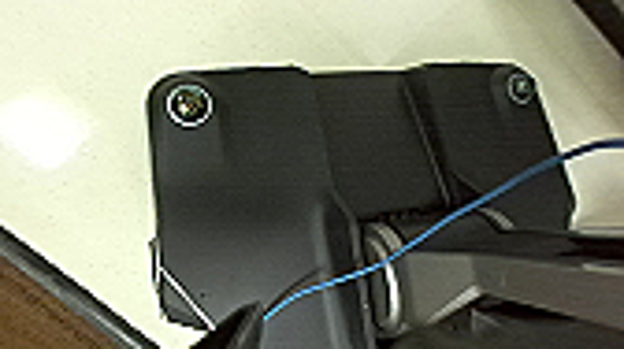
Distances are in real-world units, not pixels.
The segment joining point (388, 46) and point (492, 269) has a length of 69.9 centimeters.
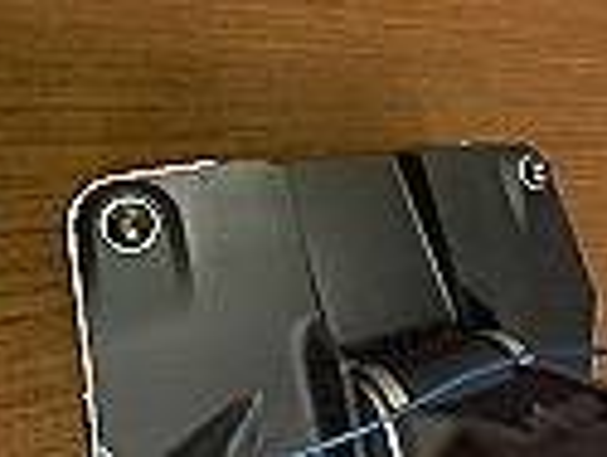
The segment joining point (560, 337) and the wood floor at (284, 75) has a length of 58.0 centimeters.
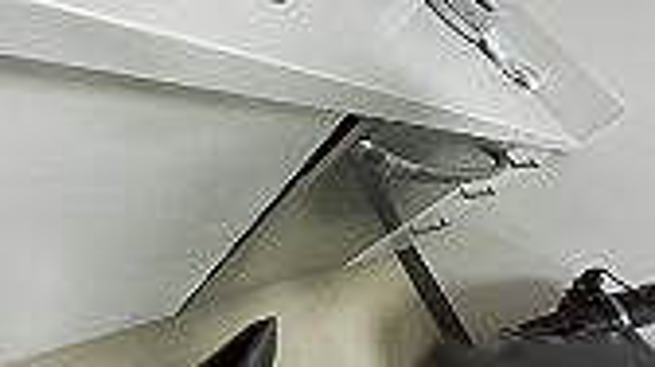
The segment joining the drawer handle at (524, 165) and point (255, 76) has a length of 103.8 centimeters.
